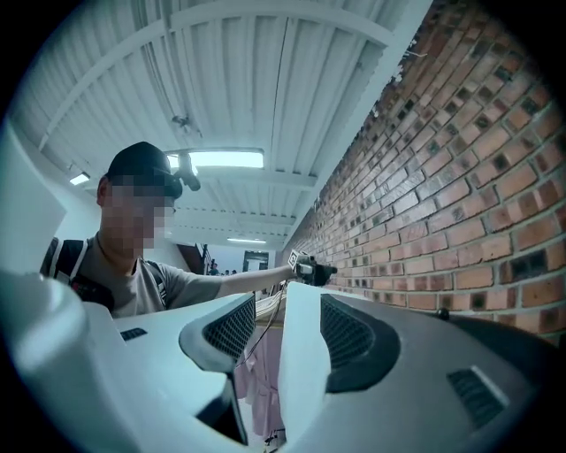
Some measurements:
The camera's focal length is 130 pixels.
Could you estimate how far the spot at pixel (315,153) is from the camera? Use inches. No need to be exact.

roughly 56 in

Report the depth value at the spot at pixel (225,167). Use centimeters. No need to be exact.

roughly 162 cm

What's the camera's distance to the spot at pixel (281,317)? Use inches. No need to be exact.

roughly 23 in

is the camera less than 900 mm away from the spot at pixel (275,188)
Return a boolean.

false

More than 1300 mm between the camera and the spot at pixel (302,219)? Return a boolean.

true

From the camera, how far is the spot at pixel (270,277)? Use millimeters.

roughly 523 mm

